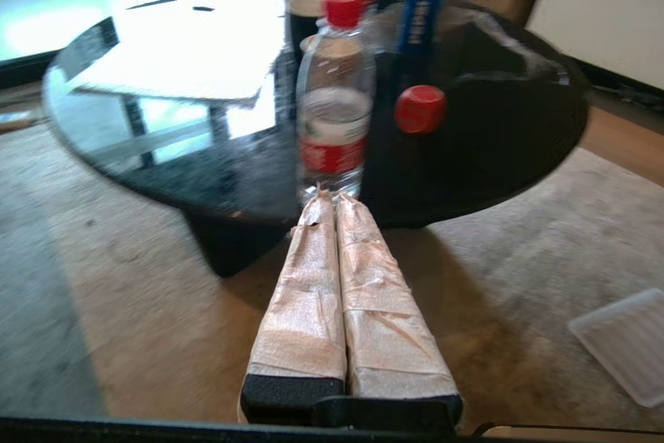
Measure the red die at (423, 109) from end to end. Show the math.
Physical size ≈ 6.7 cm
Edges: (395, 109), (445, 109)
Size in pixels = 445 - 395 = 50 px
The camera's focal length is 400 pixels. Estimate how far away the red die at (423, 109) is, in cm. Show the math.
Depth = focal length · physical size / size in pixels = 400 · 6.7 / 50 = 53.6 cm
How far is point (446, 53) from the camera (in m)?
0.748
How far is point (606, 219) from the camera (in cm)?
107.0
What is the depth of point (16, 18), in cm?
152.9
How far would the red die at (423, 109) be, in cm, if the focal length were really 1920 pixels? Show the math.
Depth = focal length · physical size / size in pixels = 1920 · 6.7 / 50 = 257.3 cm
